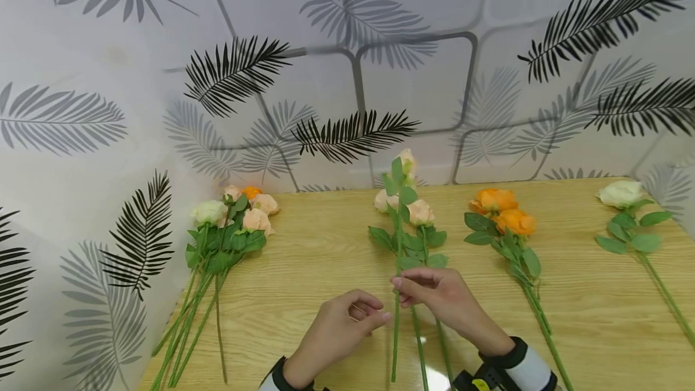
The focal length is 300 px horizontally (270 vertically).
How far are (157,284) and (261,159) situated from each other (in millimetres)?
351

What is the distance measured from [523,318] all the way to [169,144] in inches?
30.15

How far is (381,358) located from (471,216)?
0.37 meters

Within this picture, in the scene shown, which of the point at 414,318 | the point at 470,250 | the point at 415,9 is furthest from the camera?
the point at 470,250

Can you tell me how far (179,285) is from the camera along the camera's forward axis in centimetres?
61.7

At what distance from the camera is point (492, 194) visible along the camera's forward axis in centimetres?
64.5

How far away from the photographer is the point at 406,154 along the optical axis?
0.52 metres

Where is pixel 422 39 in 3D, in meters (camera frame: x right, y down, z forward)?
(0.117, -0.270, 0.463)

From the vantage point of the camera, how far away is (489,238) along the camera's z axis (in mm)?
616

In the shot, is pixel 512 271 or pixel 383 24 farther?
pixel 512 271

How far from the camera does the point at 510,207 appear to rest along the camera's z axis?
62.0cm

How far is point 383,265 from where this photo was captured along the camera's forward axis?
61.0cm

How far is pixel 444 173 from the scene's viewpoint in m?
0.71

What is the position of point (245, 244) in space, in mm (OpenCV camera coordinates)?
(-229, 123, 661)

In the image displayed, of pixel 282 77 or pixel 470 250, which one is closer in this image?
pixel 282 77

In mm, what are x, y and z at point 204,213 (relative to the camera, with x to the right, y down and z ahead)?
(-327, 45, 673)

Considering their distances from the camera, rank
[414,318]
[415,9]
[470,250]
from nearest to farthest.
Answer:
[415,9] → [414,318] → [470,250]

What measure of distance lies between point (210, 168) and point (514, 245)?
0.70 m

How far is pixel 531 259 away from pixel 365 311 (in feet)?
1.10

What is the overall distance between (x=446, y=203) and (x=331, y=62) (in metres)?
0.43

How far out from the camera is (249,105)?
1.920ft

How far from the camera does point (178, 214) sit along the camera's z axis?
24.91 inches

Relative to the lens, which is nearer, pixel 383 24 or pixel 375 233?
pixel 383 24
